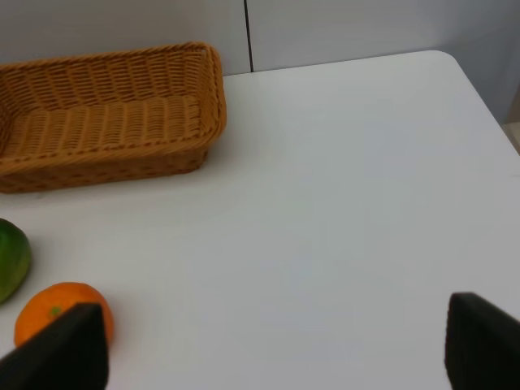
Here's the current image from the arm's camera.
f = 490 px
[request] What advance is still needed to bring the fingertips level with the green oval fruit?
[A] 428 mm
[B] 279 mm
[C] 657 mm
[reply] B
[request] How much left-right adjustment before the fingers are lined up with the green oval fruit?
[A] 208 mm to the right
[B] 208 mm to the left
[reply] B
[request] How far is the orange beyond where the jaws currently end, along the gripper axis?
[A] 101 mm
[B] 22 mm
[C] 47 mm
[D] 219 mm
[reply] D
